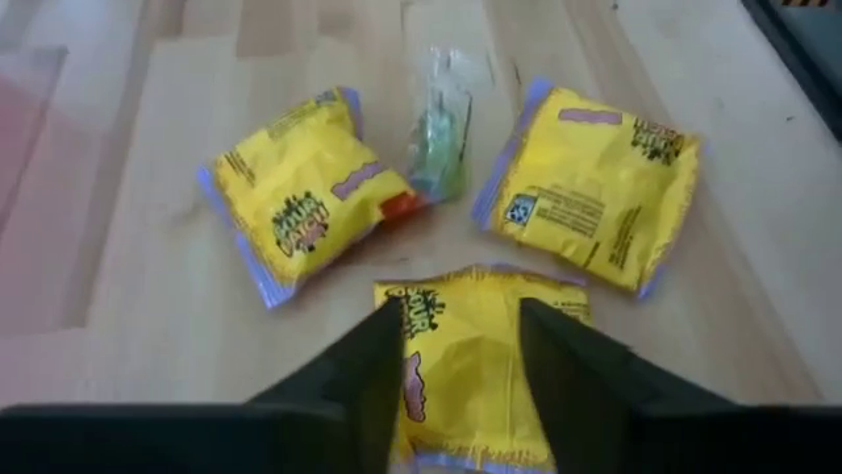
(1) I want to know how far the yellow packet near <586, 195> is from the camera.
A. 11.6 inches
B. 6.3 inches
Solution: B.
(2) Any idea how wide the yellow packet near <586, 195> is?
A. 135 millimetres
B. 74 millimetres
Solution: B.
